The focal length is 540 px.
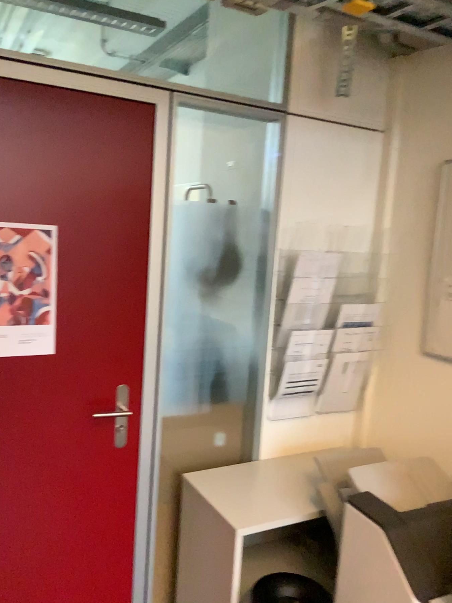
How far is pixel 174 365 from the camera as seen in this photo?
2165 mm

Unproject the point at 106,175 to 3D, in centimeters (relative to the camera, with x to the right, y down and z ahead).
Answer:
(-40, -42, 178)

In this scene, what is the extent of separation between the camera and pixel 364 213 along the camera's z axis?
92.5 inches

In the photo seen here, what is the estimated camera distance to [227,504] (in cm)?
186

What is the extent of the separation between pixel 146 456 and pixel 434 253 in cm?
133

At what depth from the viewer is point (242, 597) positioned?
6.57 ft

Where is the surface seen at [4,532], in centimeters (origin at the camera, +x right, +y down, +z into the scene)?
(-74, 77, 178)

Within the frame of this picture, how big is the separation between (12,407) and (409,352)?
1515 mm

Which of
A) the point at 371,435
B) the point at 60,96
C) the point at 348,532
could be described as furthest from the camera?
the point at 371,435

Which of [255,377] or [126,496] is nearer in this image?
[126,496]

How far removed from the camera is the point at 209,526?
5.89ft

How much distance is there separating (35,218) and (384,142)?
149 centimetres

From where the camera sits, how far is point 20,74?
5.18 feet

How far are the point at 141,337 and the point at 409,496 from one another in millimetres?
1034

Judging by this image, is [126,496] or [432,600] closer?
[432,600]

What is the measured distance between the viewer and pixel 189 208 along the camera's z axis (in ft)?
7.09

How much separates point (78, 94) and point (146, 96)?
9.2 inches

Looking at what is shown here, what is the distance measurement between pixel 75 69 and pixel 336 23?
940mm

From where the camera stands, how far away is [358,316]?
7.68 feet

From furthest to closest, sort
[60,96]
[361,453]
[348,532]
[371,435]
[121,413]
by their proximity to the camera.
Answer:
[371,435] → [361,453] → [121,413] → [60,96] → [348,532]

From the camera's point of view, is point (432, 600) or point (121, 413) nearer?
point (432, 600)

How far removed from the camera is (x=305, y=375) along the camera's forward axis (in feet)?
7.32

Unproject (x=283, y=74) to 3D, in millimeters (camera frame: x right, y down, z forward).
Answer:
(224, -890, 2111)
